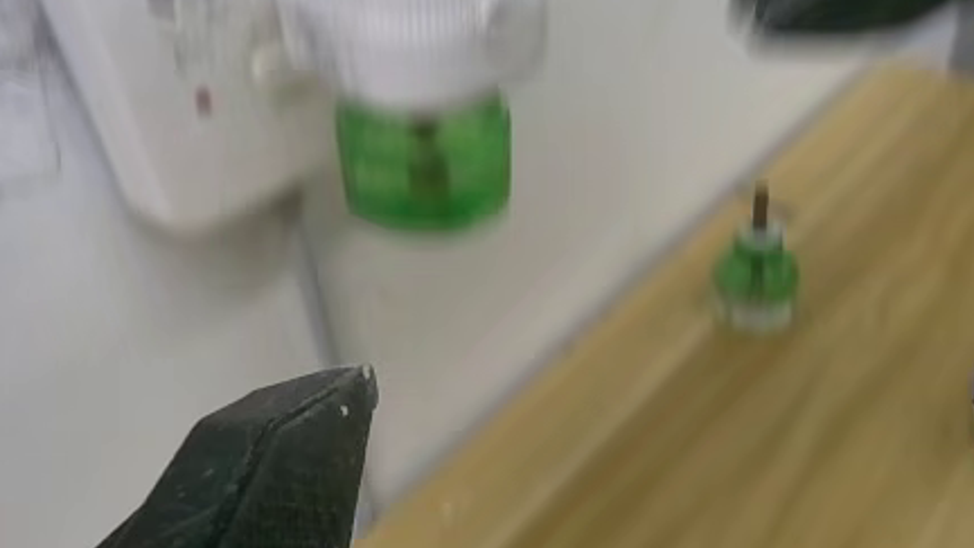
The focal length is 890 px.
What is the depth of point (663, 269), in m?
0.505
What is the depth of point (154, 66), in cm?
20.8
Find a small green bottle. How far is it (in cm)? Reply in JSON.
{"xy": [758, 276], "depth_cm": 44.2}
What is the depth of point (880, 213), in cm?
53.0
